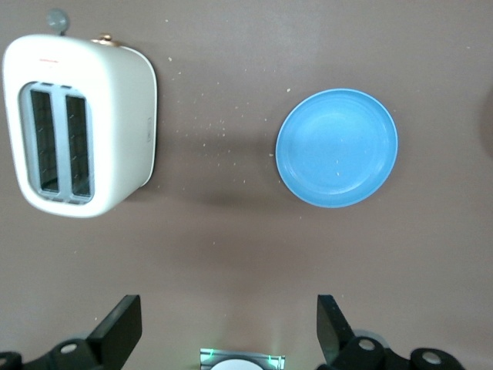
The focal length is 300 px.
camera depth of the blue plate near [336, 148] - 50.6 cm
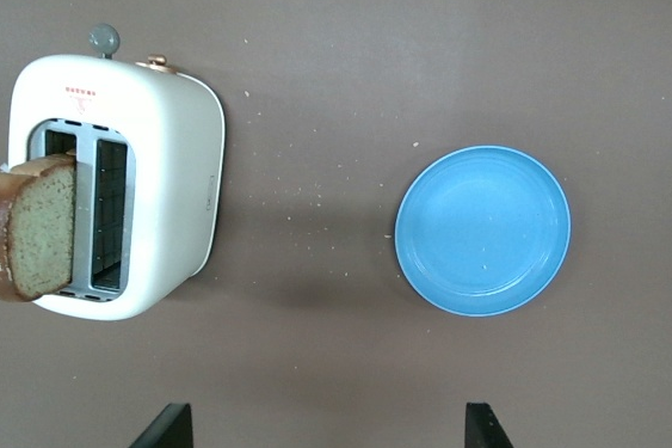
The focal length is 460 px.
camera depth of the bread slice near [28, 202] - 32.8 cm
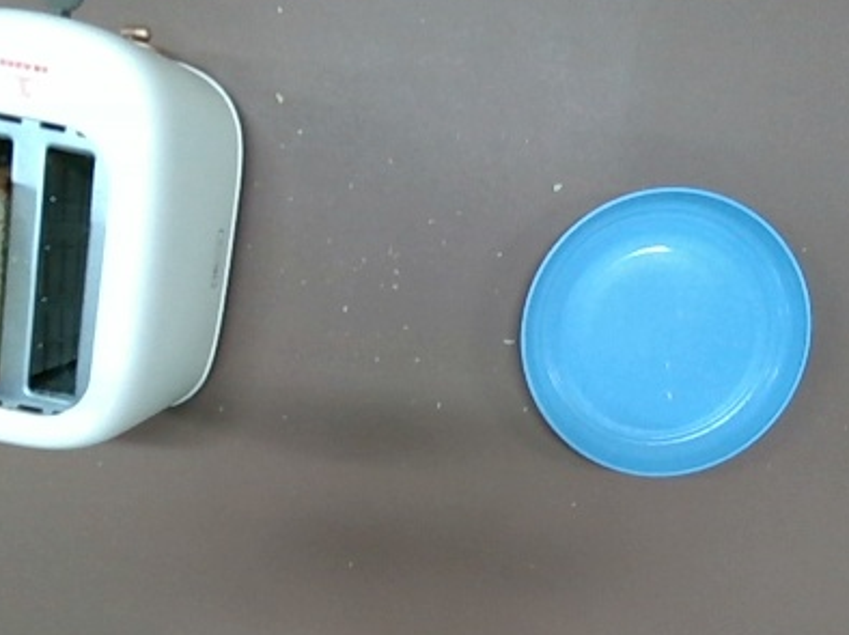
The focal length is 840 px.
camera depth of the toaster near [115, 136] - 41.2 cm
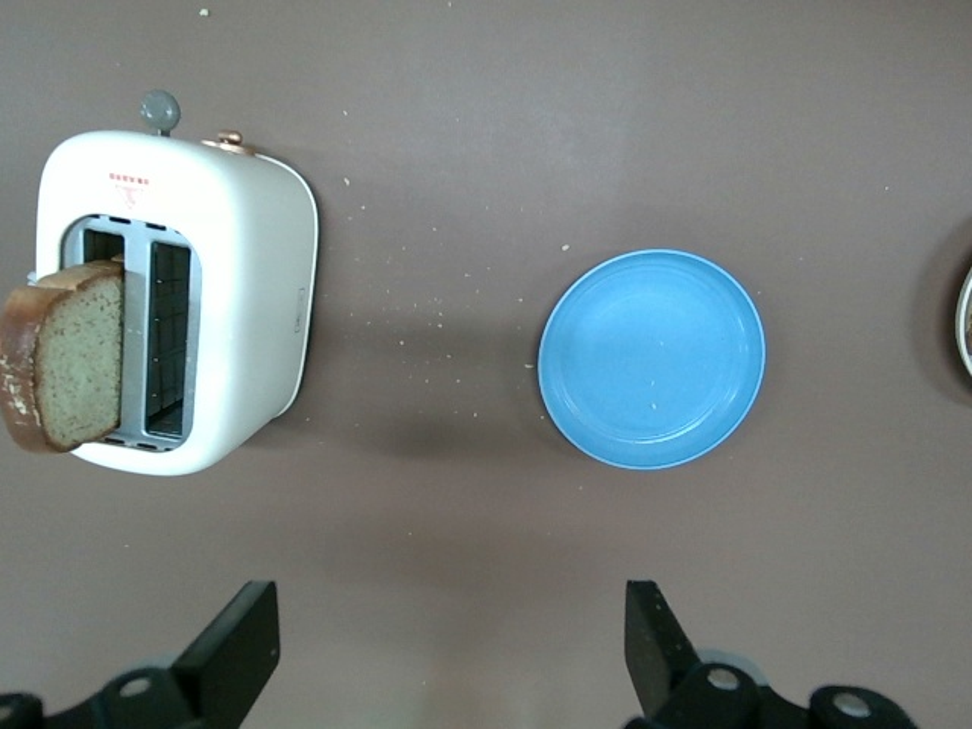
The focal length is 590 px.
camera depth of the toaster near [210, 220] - 35.6 cm
